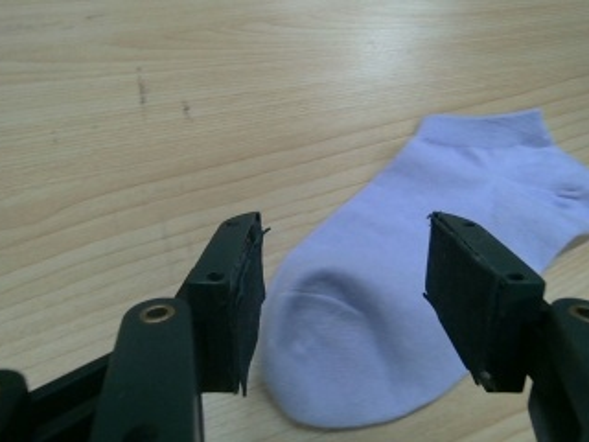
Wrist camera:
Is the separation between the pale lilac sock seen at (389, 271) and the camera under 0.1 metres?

No

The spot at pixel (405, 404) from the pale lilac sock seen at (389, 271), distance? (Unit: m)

0.049 metres

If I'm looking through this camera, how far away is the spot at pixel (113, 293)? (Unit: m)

0.156 metres

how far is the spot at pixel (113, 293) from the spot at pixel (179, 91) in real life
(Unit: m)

0.114 metres

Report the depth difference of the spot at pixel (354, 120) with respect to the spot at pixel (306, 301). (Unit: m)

0.065 metres

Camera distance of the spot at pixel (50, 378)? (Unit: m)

0.138 metres

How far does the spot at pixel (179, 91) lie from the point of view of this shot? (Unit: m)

0.215 metres

